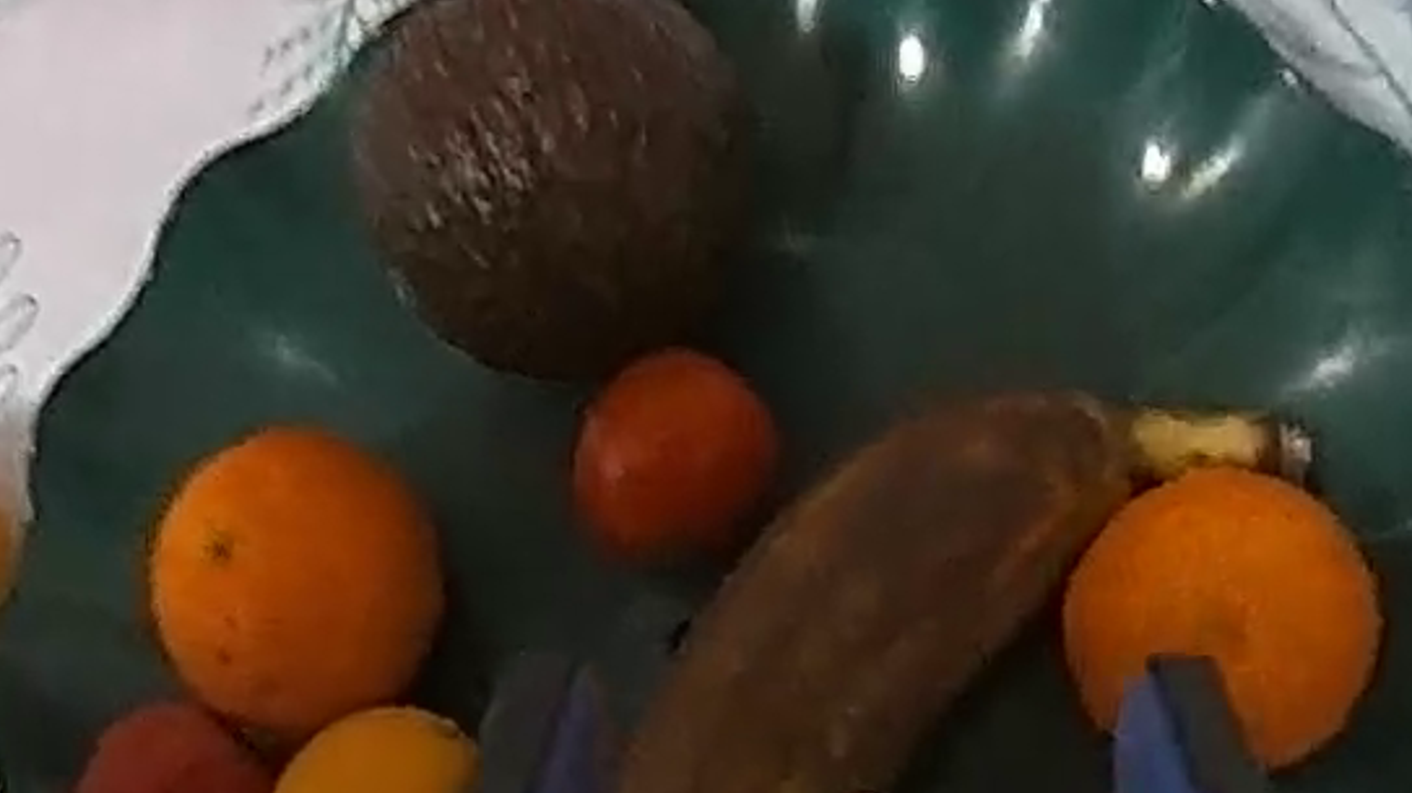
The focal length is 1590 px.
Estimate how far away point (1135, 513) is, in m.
0.20
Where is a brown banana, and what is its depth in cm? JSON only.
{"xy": [919, 552], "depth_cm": 19.7}
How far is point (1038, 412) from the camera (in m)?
0.21
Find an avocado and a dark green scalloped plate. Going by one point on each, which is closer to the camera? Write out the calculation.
Avocado: pixel (542, 141), depth ≈ 21.5 cm
Dark green scalloped plate: pixel (1018, 165), depth ≈ 24.9 cm
Comparison: 21.5 < 24.9
Closer to the camera: avocado
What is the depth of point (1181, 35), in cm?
24.0
